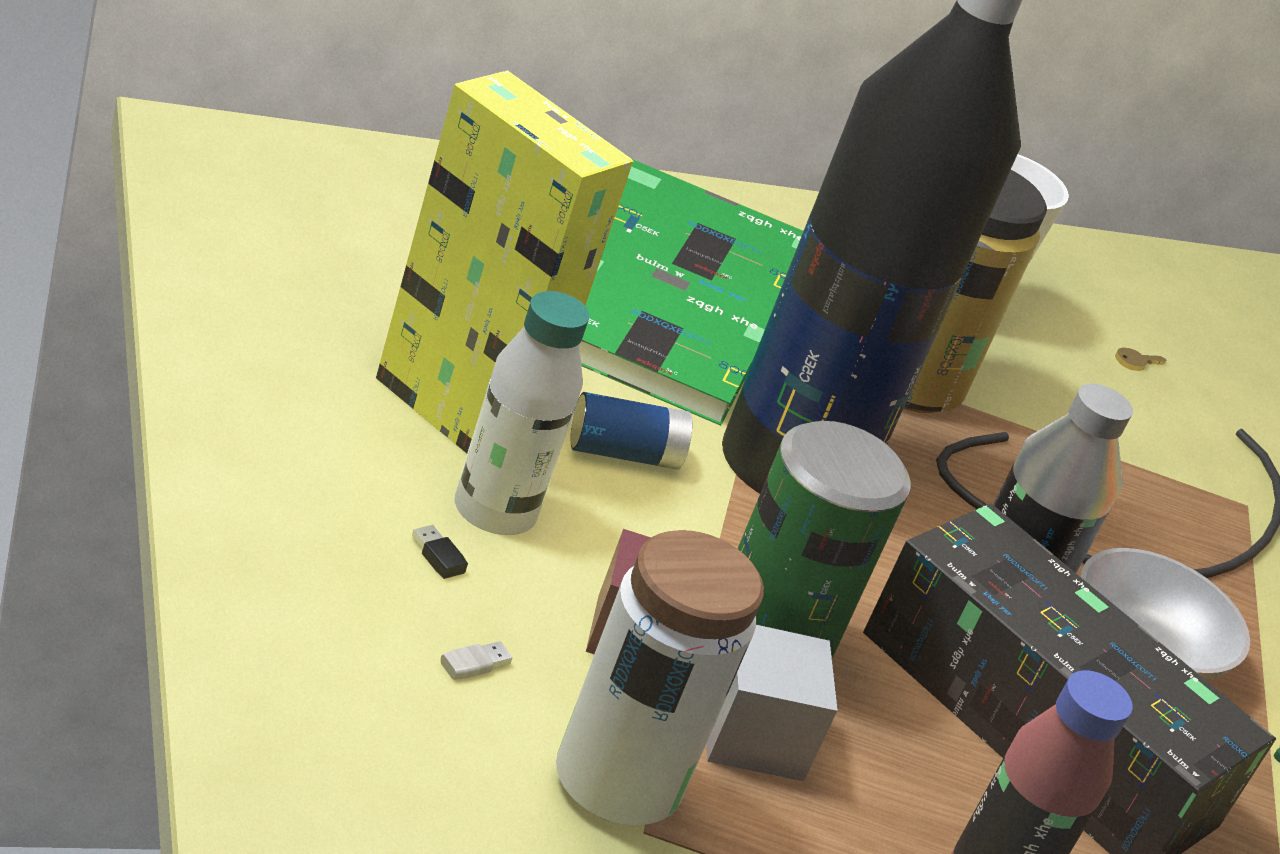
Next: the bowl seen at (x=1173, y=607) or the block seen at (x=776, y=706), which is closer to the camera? The closer one is the block.
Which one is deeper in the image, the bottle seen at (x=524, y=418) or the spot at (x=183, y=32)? The spot at (x=183, y=32), I'd say.
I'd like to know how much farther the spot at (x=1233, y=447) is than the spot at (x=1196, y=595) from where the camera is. Close to 19 centimeters.
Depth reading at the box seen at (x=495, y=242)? About 110 centimeters.
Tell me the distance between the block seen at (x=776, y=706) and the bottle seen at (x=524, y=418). 19 centimeters or so.
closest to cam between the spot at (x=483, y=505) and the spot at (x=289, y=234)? That would be the spot at (x=483, y=505).
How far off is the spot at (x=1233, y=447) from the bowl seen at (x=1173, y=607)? I'd say 22 centimeters.
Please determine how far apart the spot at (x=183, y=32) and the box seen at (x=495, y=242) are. Roughly 45 centimeters in a straight line.
